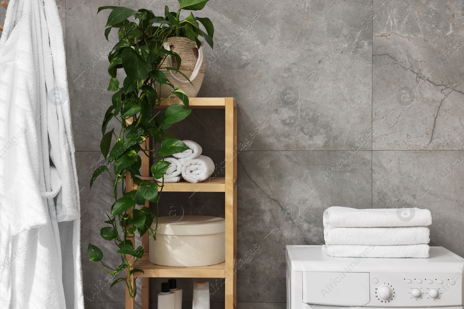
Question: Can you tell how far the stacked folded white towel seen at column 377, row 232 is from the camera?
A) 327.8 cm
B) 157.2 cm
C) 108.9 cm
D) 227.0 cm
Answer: B

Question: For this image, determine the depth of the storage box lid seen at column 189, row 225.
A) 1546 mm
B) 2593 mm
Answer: A

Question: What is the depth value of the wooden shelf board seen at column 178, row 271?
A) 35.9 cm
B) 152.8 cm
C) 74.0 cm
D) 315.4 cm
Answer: B

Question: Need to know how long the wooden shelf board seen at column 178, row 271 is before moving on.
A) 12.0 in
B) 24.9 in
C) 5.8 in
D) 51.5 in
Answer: A

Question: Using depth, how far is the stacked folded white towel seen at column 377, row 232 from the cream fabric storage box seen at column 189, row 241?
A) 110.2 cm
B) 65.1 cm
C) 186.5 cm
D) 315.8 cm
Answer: B

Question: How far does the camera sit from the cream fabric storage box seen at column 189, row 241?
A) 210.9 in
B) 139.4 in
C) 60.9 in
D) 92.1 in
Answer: C

